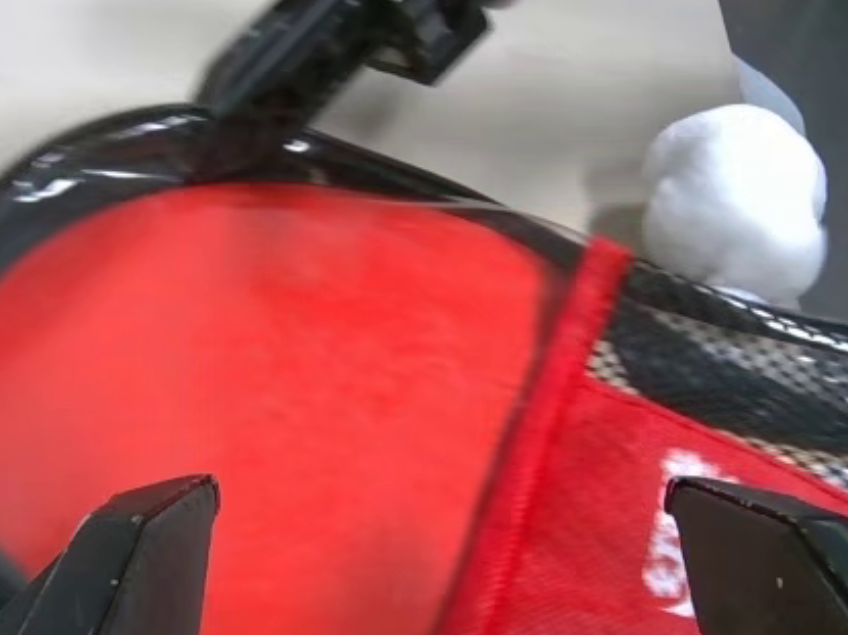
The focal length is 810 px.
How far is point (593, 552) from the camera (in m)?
0.183
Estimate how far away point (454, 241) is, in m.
0.239
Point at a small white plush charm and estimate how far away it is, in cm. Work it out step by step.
Pixel: (736, 207)
Edges: (648, 205), (824, 205)
Size in the image = 824 - 648 = 176 px
Actual size ~ 5.2 cm
Distance from the camera = focal length * actual size / size in the image = 810 * 5.2 / 176 = 23.9 cm
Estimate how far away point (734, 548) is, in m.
0.089
